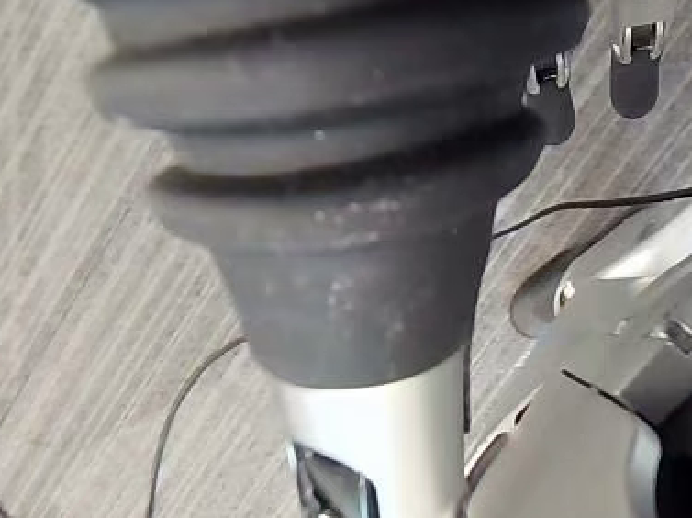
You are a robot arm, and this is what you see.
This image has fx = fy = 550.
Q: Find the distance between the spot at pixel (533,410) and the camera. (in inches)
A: 6.0
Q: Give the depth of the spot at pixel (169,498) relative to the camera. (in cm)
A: 78.2
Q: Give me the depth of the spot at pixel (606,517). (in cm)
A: 9.1
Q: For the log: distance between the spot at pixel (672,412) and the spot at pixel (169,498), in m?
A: 0.747
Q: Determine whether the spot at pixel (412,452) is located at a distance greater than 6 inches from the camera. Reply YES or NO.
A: NO.
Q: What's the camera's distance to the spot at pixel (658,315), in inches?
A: 6.4
